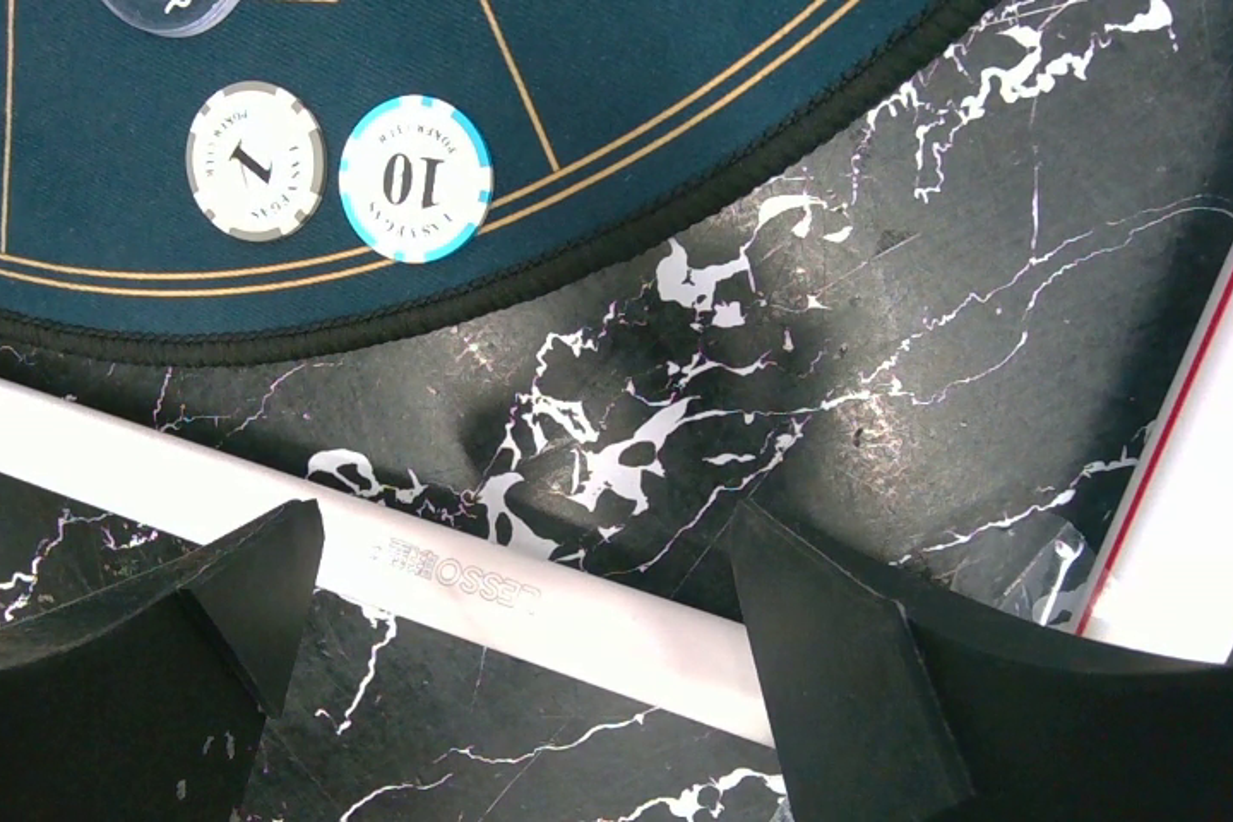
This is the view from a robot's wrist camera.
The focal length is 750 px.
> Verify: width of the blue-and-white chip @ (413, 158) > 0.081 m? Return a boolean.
false
